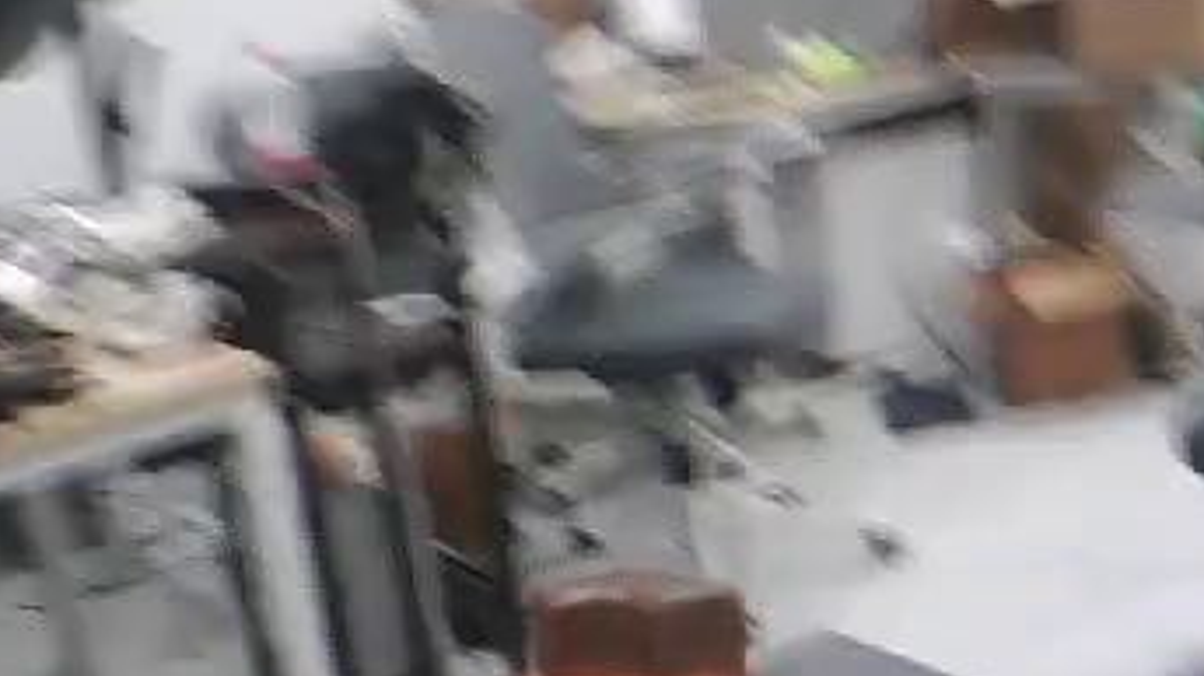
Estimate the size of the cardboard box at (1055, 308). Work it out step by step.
True span ≈ 30.7 cm
Endpoints: (1041, 252), (1078, 399)
Apparent span = √((1078 − 1041)² + (399 − 252)²) = 152 px
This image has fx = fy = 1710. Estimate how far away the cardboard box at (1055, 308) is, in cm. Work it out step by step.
Depth = focal length × true span / apparent span = 1710 × 30.7 / 152 = 345.4 cm
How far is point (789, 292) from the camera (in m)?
2.756
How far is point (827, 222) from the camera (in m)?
3.676
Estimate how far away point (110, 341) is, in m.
1.990
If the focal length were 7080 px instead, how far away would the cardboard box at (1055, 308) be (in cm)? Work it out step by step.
Depth = focal length × true span / apparent span = 7080 × 30.7 / 152 = 1430.0 cm
